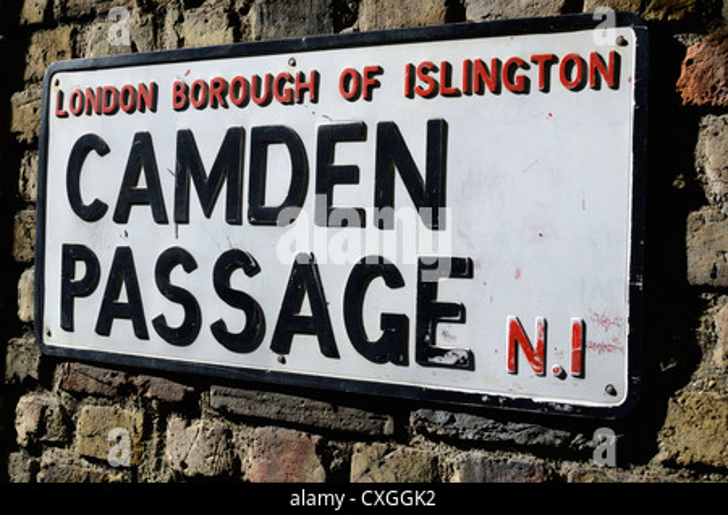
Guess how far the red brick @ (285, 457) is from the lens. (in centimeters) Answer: 127.3
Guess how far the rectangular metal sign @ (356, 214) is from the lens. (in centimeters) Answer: 121.0
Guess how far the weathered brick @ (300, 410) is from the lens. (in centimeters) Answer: 126.4
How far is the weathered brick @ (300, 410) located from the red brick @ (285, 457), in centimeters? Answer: 5.9
